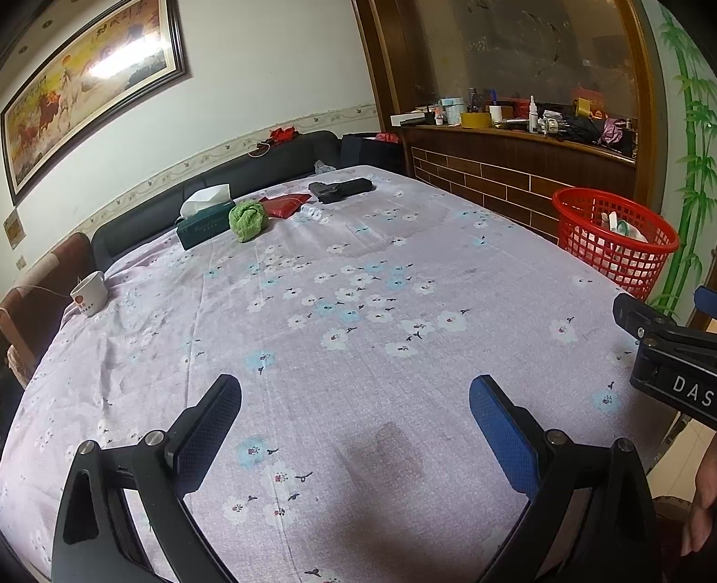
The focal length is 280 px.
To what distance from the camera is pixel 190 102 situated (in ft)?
4.135

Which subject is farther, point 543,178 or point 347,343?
point 543,178

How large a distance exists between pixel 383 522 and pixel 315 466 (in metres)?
0.053

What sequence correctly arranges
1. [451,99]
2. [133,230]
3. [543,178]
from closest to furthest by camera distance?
[543,178] < [451,99] < [133,230]

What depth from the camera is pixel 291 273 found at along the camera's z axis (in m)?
0.336

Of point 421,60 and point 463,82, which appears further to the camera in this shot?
point 421,60

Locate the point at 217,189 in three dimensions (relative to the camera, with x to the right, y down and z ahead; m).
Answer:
(-0.314, -0.229, 0.542)

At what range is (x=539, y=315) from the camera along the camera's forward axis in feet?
0.658

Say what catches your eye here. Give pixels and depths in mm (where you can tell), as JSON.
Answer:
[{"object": "red mesh basket", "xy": [616, 241]}, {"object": "white cup", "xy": [89, 293]}, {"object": "dark green tissue box", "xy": [203, 220], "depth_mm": 520}, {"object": "red packet", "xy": [284, 204], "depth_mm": 547}, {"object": "flowered tablecloth", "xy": [335, 312], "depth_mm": 258}, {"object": "green crumpled wad", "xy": [248, 219], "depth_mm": 458}]

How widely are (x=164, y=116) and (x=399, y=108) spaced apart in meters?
1.476

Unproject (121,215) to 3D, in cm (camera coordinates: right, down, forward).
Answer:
(-156.3, -51.4, 132.3)

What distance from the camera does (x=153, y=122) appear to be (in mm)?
1218

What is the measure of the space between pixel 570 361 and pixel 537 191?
0.679 meters

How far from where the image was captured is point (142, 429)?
168mm

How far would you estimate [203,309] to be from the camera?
307mm

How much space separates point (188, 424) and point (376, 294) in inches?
8.49

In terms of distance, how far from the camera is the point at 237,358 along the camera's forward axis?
228 millimetres

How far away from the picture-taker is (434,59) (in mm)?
1058
